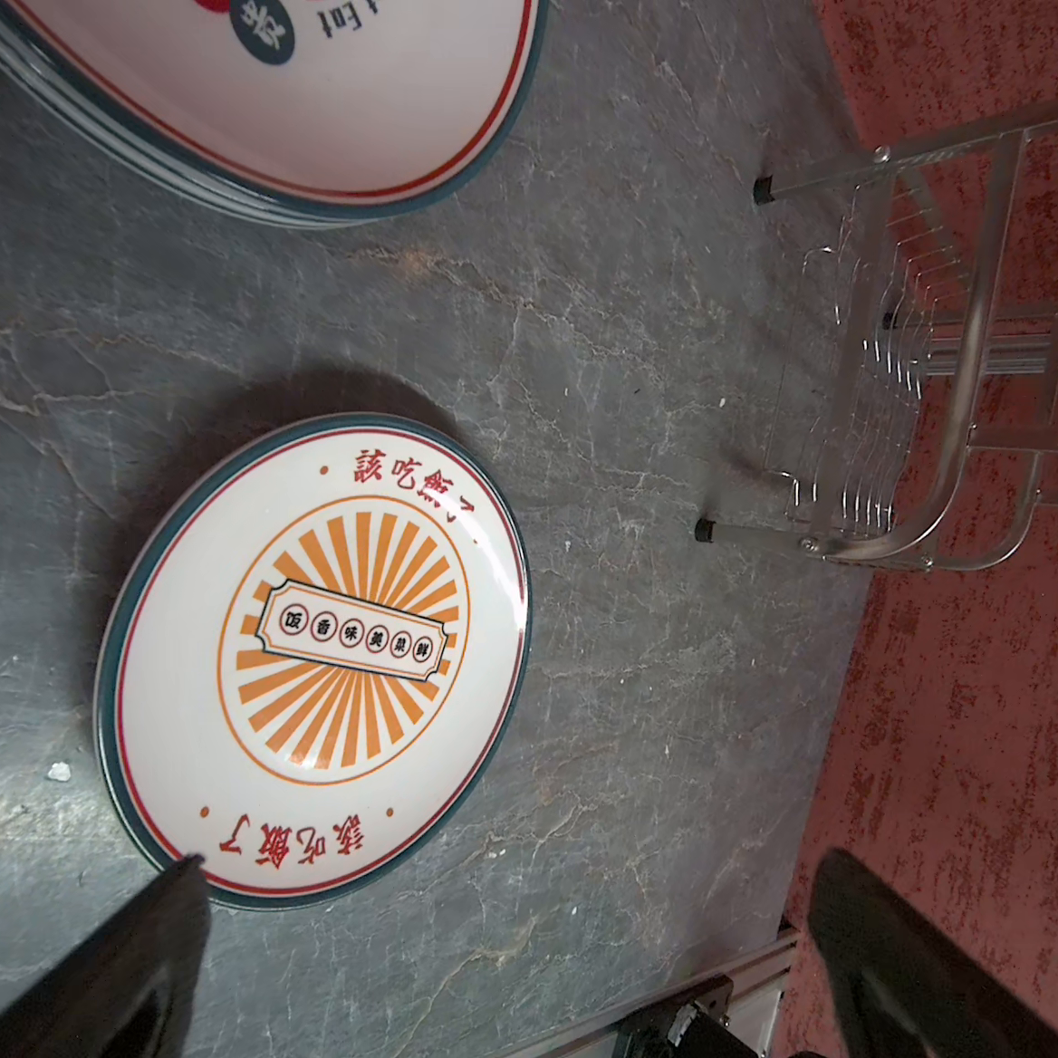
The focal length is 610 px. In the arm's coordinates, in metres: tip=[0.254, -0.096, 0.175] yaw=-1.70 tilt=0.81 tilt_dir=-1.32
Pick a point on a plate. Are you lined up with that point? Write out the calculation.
Plate: at (314, 650)
Going straight down, the gripper lands at: (190, 633)
Error right in the image ≈ 0.045 m
Error up in the image ≈ -0.018 m
Image right, in the arm's axes = (cos(yaw), sin(yaw)) = (cos(-1.70), sin(-1.70)) = (-0.129, -0.992)
Image up, in the arm's axes = (-sin(yaw), cos(yaw)) = (0.992, -0.129)
Move = error right * image right + error up * image up = 0.045 * (-0.129, -0.992) + (-0.018) * (0.992, -0.129) = (-0.024, -0.042) m
New position = tip + move = (0.254, -0.096) + (-0.024, -0.042) = (0.230, -0.138) m
Length of the move = sqrt((-0.024)^2 + (-0.042)^2) = 0.048 m
Lined up (within 0.02 m)? 0.048 >= 0.02, so no
